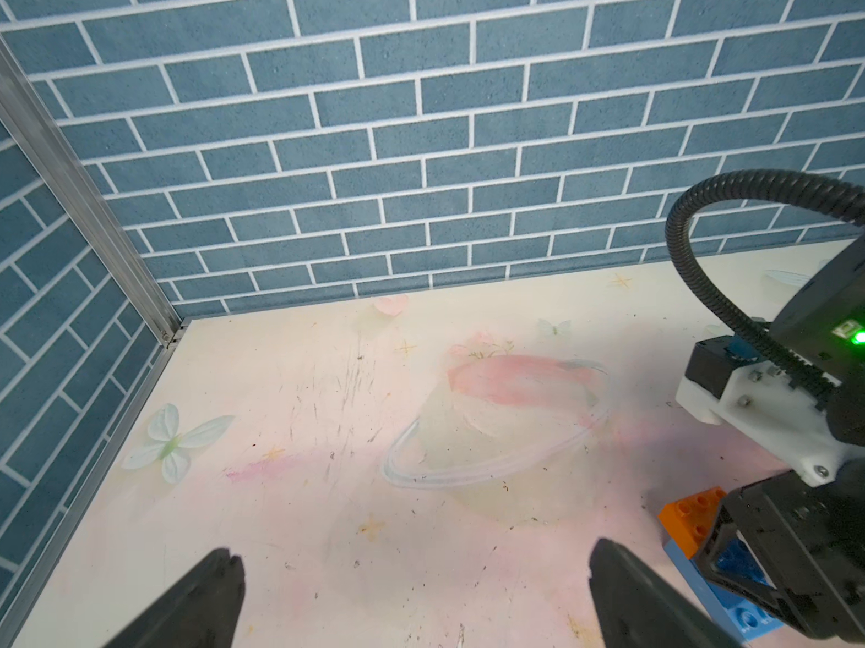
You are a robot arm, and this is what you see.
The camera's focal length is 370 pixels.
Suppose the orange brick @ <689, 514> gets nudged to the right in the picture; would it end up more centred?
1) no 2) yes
1) no
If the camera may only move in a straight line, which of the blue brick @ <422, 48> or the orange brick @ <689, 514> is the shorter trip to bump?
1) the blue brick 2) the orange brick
2) the orange brick
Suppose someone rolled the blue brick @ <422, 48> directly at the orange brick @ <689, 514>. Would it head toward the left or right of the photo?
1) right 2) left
1) right
